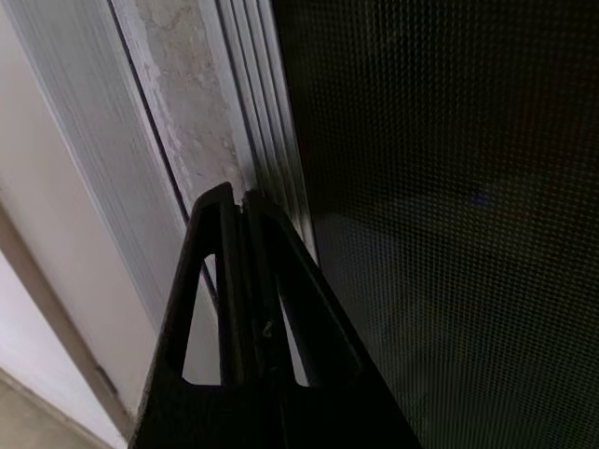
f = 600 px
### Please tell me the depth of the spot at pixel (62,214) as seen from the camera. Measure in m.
0.703 m

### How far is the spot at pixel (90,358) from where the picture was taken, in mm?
1083 mm

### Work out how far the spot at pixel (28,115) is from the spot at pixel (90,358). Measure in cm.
62.9 cm

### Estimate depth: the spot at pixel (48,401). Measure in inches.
59.0 in

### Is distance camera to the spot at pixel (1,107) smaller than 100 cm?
yes

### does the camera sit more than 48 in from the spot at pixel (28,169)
no

